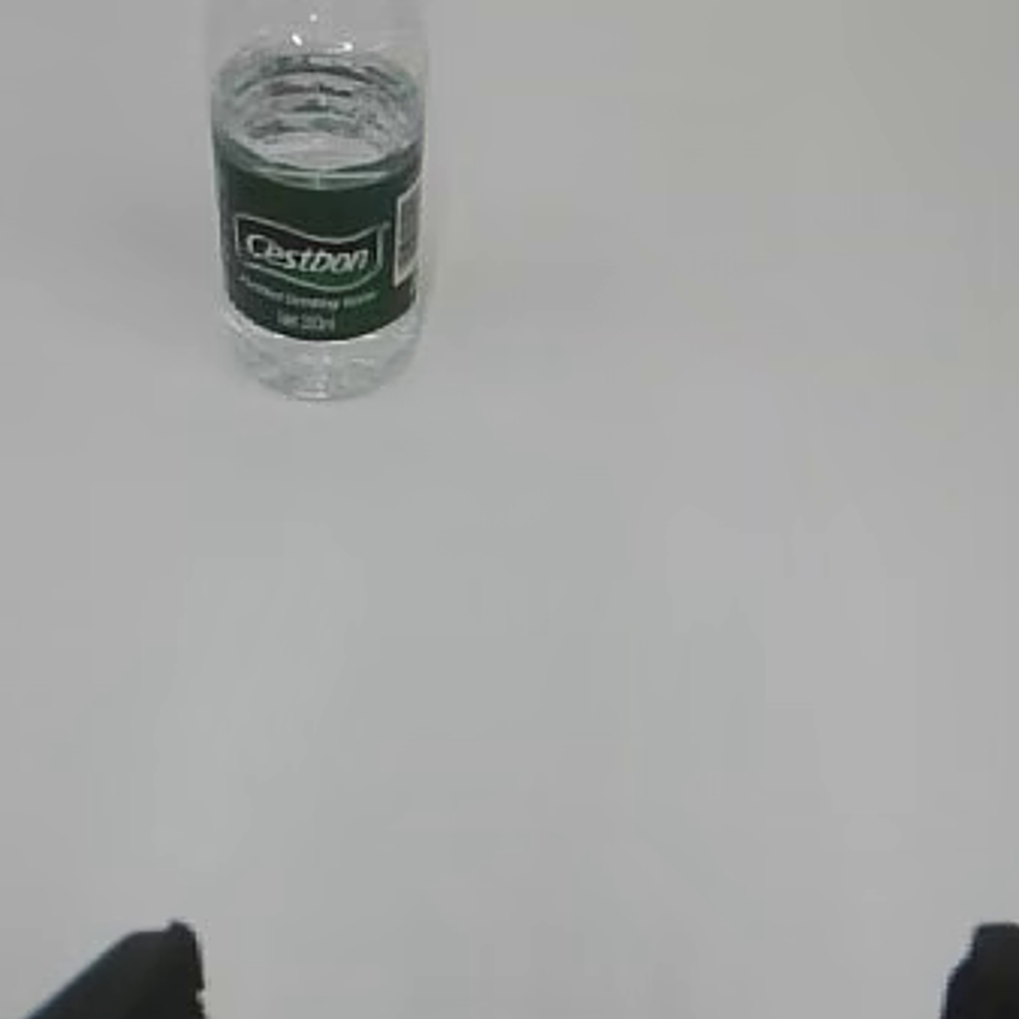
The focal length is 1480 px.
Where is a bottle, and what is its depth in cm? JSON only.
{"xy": [315, 76], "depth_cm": 39.6}
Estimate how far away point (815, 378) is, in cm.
51.1
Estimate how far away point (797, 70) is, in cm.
62.7
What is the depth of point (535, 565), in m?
0.44
